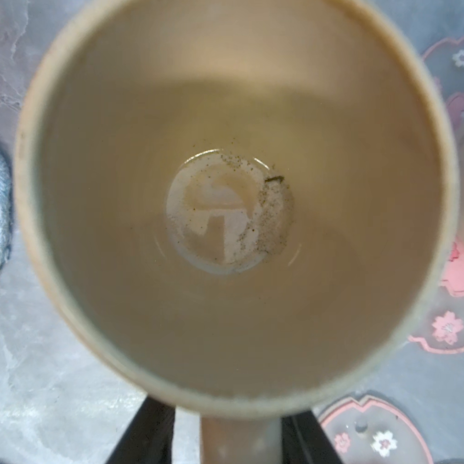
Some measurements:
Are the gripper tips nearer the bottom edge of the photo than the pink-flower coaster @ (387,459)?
no
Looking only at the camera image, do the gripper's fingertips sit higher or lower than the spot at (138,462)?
higher
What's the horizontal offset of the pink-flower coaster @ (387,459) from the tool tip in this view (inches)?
right: 3.1 in
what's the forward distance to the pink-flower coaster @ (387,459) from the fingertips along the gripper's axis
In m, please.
about 0.023 m
